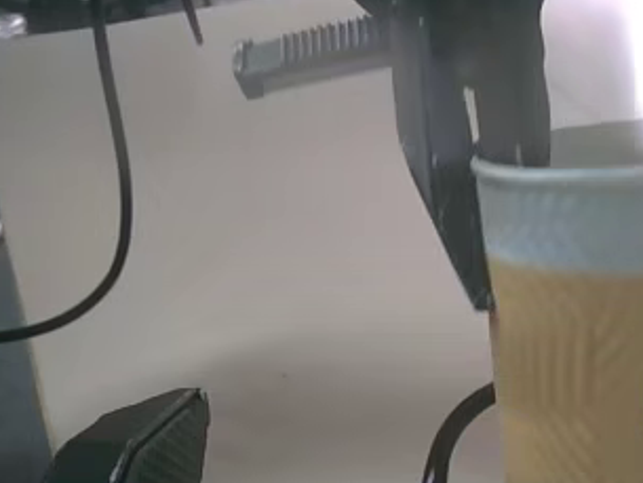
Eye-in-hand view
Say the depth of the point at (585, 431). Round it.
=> 19 cm.
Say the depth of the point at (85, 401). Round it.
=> 40 cm.
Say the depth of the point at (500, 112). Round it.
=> 20 cm.
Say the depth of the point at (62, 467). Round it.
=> 7 cm.
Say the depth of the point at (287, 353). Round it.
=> 42 cm.
